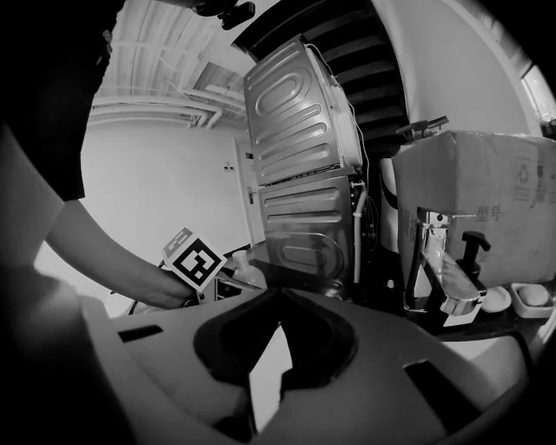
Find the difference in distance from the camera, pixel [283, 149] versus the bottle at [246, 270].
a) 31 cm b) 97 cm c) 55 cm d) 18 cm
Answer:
a
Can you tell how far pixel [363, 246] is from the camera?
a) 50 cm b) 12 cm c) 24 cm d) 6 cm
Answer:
a
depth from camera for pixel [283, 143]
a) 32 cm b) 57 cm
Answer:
b
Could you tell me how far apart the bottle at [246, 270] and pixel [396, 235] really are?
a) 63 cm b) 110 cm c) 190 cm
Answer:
b
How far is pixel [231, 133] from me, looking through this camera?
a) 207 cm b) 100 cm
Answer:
a
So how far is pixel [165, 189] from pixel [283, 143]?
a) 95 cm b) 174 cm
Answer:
b
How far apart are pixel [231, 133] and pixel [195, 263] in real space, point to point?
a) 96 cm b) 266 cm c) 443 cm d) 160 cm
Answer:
b
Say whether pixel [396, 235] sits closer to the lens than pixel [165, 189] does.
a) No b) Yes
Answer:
b
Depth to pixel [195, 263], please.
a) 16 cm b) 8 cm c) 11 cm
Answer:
a
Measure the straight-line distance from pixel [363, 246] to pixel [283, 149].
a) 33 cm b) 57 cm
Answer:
b
